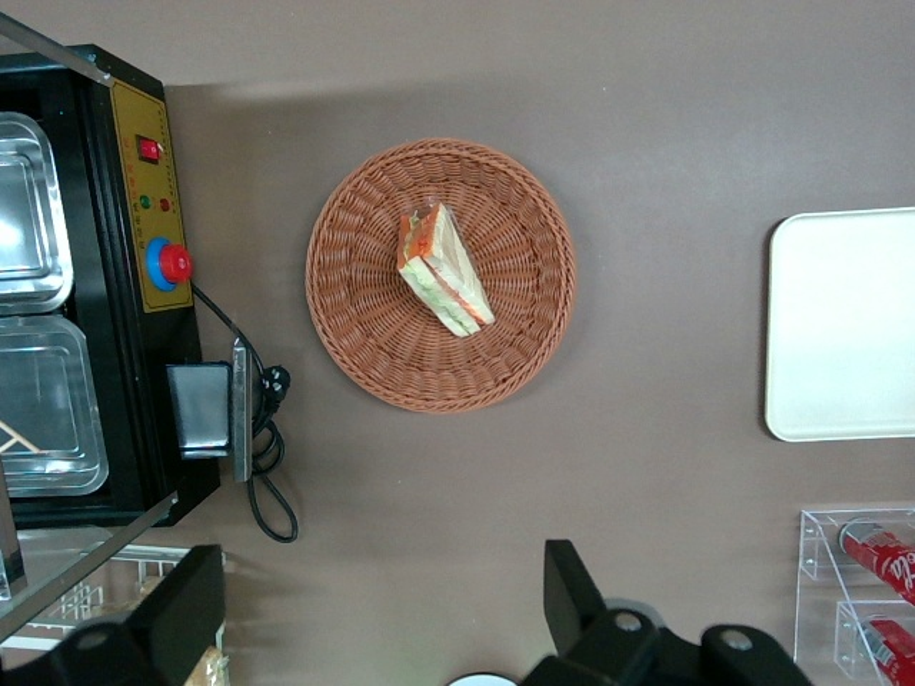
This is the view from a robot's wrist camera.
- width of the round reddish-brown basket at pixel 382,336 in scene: 29 cm.
